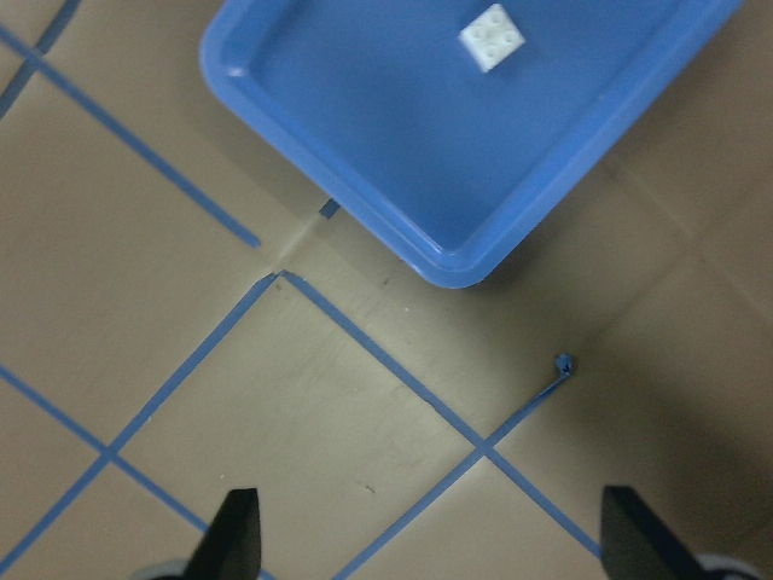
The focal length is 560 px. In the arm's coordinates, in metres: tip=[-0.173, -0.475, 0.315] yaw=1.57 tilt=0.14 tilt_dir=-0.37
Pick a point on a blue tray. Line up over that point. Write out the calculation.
Blue tray: at (447, 156)
Going straight down, the gripper lands at: (423, 271)
Gap right in the picture ~ 0.018 m
Gap up in the picture ~ 0.095 m
Picture right, in the arm's axes = (cos(yaw), sin(yaw)) = (cos(1.57), sin(1.57)) = (0.001, 1.000)
Picture up, in the arm's axes = (-sin(yaw), cos(yaw)) = (-1.000, 0.001)
Move = gap right * picture right + gap up * picture up = 0.018 * (0.001, 1.000) + 0.095 * (-1.000, 0.001) = (-0.095, 0.018) m
Target = tip + move = (-0.173, -0.475) + (-0.095, 0.018) = (-0.268, -0.457) m
Length of the move = sqrt((-0.095)**2 + 0.018**2) = 0.097 m
Lined up before moving (within 0.02 m)? 0.097 >= 0.02, so no
